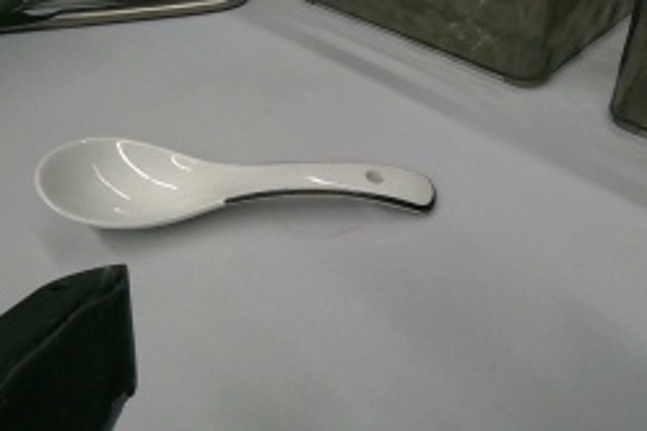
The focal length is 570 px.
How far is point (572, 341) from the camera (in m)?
0.146
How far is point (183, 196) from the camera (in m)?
0.201
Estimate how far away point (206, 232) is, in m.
0.194
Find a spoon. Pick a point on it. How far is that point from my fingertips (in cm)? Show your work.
Where the fingertips would meet: at (389, 274), depth ≈ 11.2 cm
Spoon: at (113, 183), depth ≈ 20.1 cm
Ahead = object depth − fingertip depth = 20.1 − 11.2 = 8.9 cm
Right of the fingertips ≈ -9.1 cm
Down from the fingertips ≈ -2.7 cm
Straight-line distance = √(ahead² + right² + down²) = √(8.9² + (-9.1)² + (-2.7)²) = 13.0 cm
